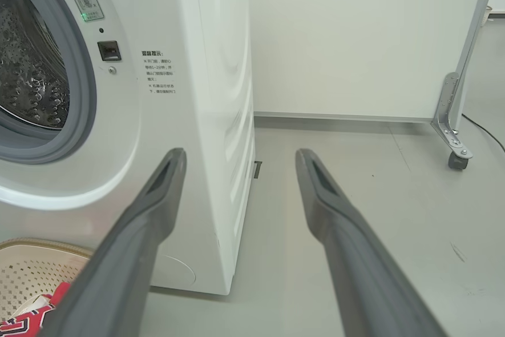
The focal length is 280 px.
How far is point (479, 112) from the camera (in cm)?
102.9
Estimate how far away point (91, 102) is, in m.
0.331
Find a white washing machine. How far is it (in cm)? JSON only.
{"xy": [59, 39], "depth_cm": 28.8}
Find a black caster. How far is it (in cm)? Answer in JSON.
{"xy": [456, 163], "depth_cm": 75.0}
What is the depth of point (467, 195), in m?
0.691
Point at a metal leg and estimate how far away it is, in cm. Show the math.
Location: (441, 120)
Edges: (443, 85), (456, 168)
Apparent size = √((456 - 443)² + (168 - 85)²) = 84 px
Real size ≈ 23.8 cm
Distance from the camera = focal length · real size / apparent size = 280 · 23.8 / 84 = 79.3 cm
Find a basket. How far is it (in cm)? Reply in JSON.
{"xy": [23, 267], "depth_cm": 49.0}
